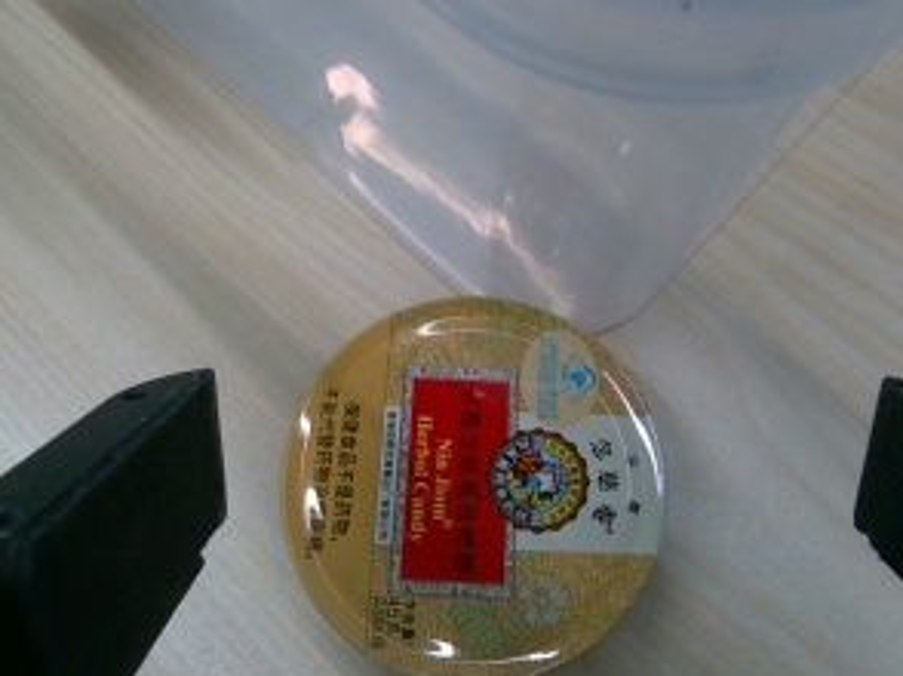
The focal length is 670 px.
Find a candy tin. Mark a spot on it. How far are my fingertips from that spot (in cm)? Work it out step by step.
Where the fingertips would meet: at (524, 382), depth ≈ 11.2 cm
Candy tin: at (474, 474), depth ≈ 12.1 cm
Ahead = object depth - fingertip depth = 12.1 - 11.2 = 0.9 cm
Right of the fingertips ≈ -0.8 cm
Down from the fingertips ≈ 1.7 cm
Distance = √(ahead² + right² + down²) = √(0.9² + (-0.8)² + 1.7²) = 2.1 cm
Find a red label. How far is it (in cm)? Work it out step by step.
Pixel: (453, 520)
Opposite edges: (452, 580), (459, 378)
Size in the image = √((459 - 452)² + (580 - 378)²) = 202 px
Actual size ≈ 3.6 cm
Depth = focal length × actual size / size in the image = 670 × 3.6 / 202 = 11.9 cm
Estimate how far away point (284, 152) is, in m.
0.168
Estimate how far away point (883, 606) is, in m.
0.137
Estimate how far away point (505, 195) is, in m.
0.166
